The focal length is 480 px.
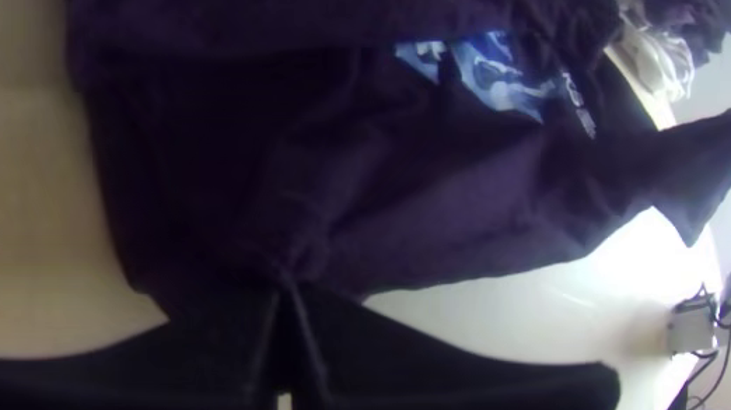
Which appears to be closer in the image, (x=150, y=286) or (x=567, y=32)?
(x=150, y=286)

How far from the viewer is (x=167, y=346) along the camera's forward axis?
58 millimetres

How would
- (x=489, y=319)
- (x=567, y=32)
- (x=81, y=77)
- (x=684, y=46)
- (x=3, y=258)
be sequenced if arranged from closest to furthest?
(x=3, y=258)
(x=81, y=77)
(x=489, y=319)
(x=567, y=32)
(x=684, y=46)

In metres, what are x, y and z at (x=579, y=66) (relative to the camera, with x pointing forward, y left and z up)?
(0.460, -0.230, 0.139)

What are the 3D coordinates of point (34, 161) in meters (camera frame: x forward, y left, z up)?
(0.207, 0.171, 0.020)

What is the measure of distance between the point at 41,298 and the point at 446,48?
33.6 centimetres

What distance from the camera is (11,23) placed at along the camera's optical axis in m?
0.213

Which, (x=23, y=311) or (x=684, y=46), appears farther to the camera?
(x=684, y=46)

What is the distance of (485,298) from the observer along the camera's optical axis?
35.4 cm

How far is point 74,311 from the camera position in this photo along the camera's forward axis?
0.203 metres

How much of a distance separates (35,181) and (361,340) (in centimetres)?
22.0

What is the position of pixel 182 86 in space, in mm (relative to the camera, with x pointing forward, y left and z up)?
(237, 96, 63)

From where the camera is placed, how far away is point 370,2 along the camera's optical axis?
0.970 feet

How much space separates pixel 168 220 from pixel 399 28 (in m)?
0.198

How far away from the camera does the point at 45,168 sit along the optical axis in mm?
210

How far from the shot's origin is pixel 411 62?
1.128 ft

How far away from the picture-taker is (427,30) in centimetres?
33.1

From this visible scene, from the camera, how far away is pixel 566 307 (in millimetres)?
409

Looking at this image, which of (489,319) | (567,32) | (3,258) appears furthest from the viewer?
(567,32)

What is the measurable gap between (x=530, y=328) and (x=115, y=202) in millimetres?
321

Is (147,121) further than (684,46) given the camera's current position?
No

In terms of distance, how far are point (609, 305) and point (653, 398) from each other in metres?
0.163
